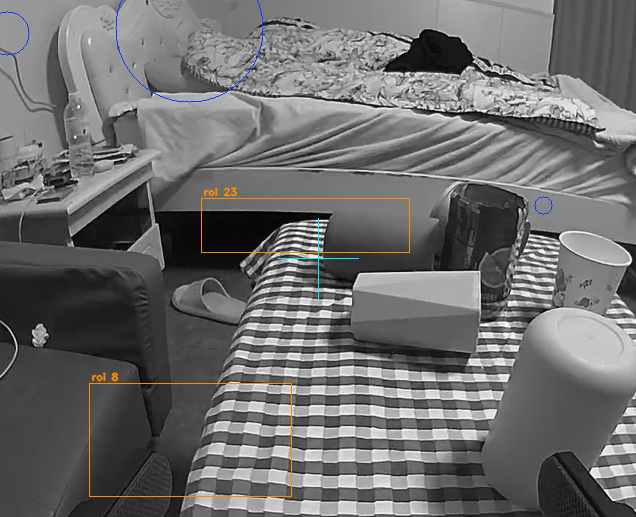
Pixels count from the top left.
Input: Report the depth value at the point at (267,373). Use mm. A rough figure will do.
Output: about 319 millimeters
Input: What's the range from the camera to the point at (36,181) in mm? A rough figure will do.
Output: about 910 millimeters
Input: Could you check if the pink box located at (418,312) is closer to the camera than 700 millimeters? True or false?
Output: true
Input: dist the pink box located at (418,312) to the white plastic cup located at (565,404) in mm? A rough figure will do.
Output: about 147 millimeters
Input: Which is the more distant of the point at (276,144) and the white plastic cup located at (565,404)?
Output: the point at (276,144)
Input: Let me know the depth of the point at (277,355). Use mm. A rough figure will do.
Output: about 338 millimeters
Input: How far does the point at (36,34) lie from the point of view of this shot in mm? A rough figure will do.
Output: about 1048 millimeters
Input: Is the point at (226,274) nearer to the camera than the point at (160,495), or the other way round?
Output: the point at (160,495)
